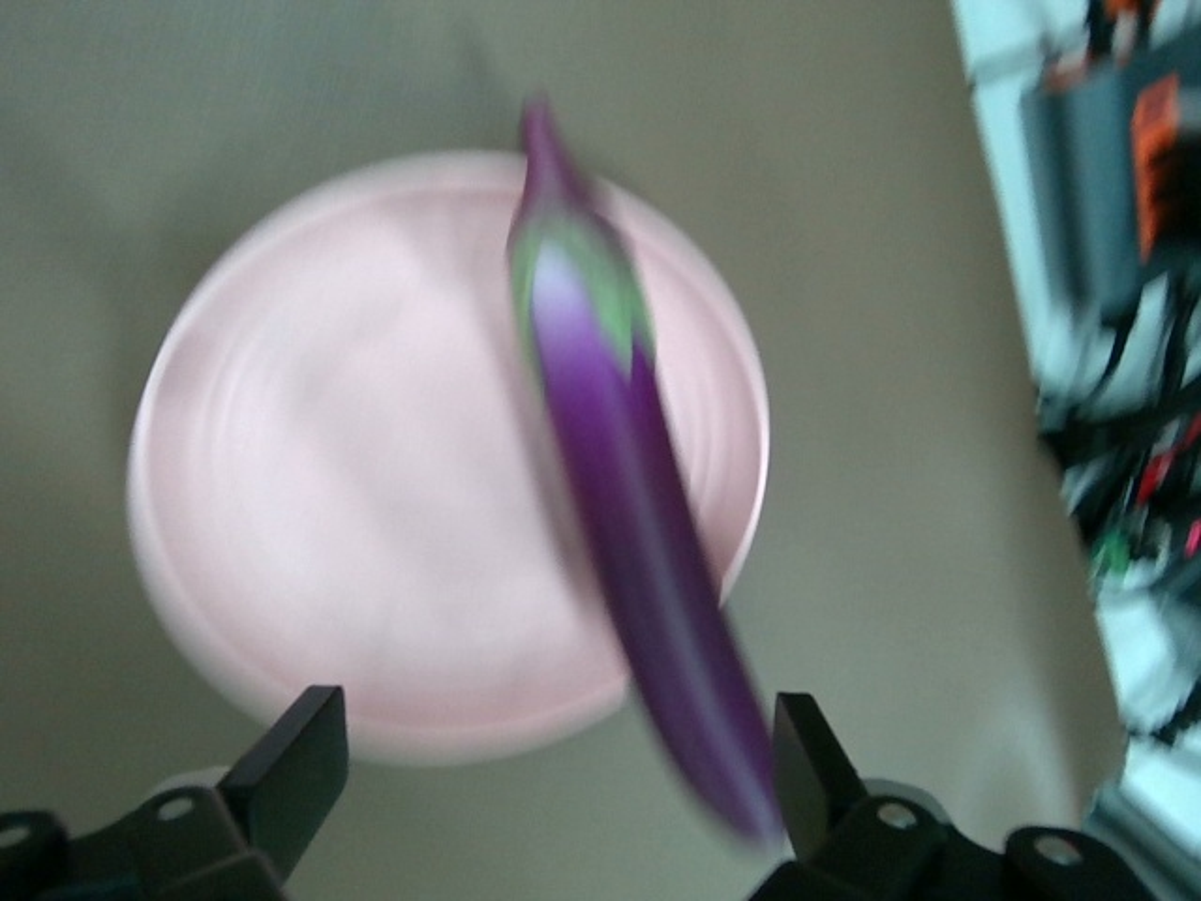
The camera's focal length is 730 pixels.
In the photo, does the purple eggplant @ (x=577, y=295) lie right or left of the pink plate @ (x=351, y=520)?
Right
Does the width of the purple eggplant @ (x=577, y=295) exceed 2 cm? True or false?
True
To put the purple eggplant @ (x=577, y=295) at the pink plate @ (x=351, y=520), which way in the frame must it move? Answer with up or down.
Down
